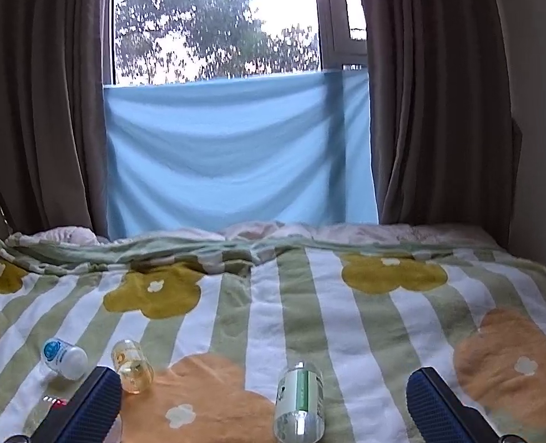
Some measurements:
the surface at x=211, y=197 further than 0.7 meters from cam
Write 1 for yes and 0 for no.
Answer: 1
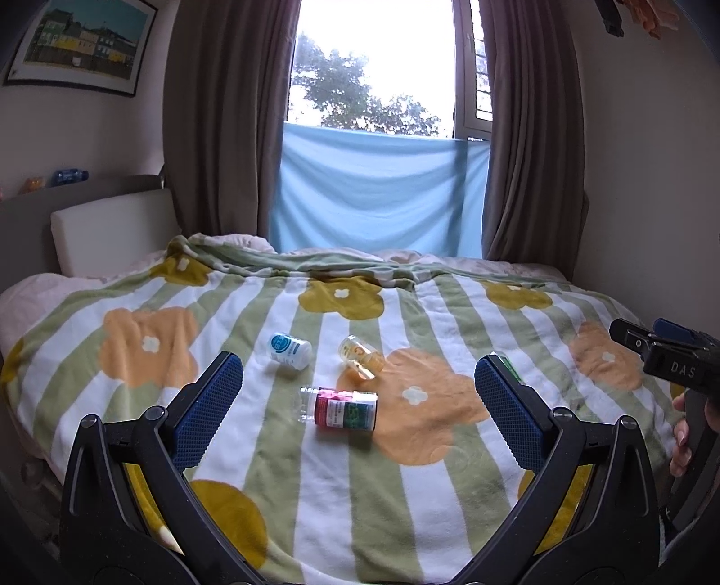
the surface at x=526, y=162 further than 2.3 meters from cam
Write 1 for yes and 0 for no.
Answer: 0
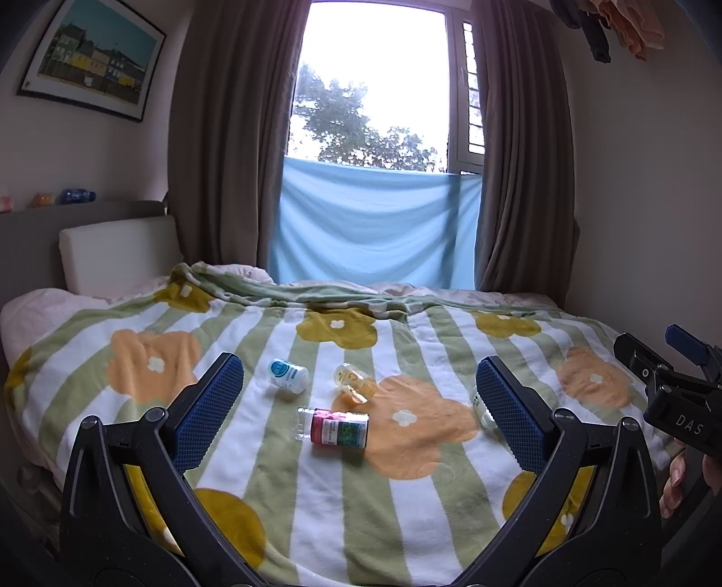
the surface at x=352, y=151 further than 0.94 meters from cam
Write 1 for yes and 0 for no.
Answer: 1
